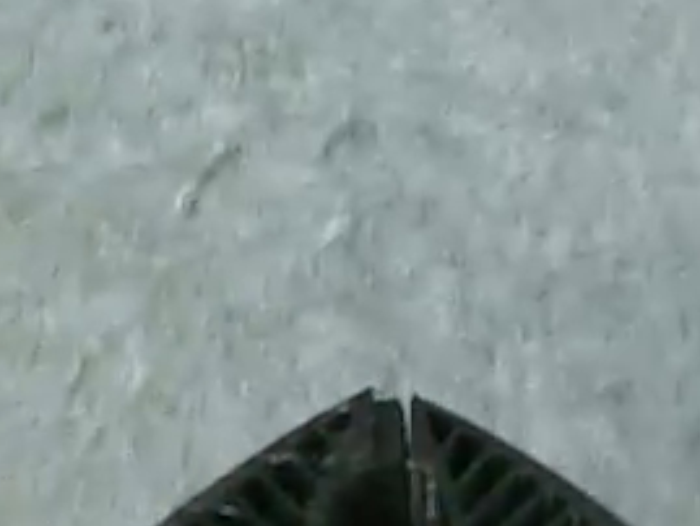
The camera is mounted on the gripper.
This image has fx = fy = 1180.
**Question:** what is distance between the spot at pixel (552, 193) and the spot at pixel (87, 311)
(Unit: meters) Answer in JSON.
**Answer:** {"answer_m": 0.118}

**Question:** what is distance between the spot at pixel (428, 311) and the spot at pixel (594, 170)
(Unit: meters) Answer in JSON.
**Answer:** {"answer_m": 0.059}

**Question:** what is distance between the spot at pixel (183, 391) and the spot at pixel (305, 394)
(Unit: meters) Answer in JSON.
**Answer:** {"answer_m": 0.028}

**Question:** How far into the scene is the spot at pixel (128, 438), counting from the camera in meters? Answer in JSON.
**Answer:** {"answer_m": 0.277}

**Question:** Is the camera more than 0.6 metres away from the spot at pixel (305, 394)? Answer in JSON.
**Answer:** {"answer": false}

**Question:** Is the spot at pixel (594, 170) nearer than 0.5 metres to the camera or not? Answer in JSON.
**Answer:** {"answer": true}

